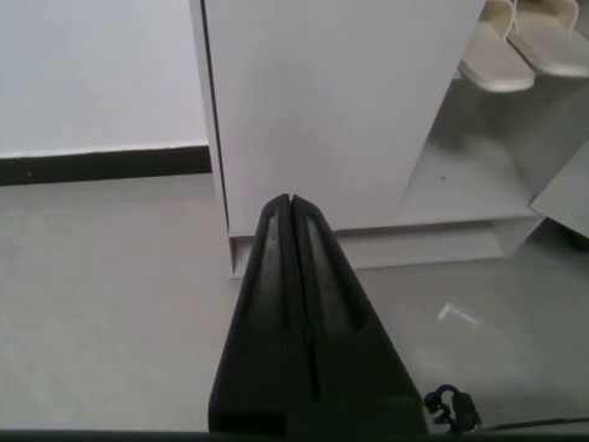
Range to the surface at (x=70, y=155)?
about 0.758 m
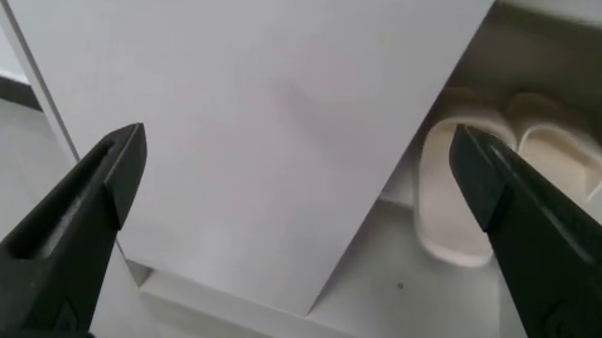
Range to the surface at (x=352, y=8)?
about 0.204 m
